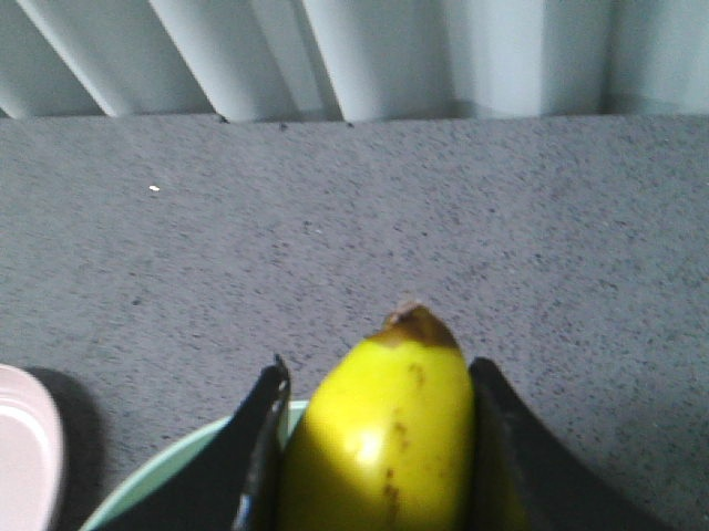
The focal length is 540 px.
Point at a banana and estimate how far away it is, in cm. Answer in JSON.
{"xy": [378, 454], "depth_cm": 8.5}
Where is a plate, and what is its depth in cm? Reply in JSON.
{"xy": [30, 425], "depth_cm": 34.3}
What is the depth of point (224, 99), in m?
0.487
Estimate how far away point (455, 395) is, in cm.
9.3
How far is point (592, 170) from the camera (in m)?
0.363
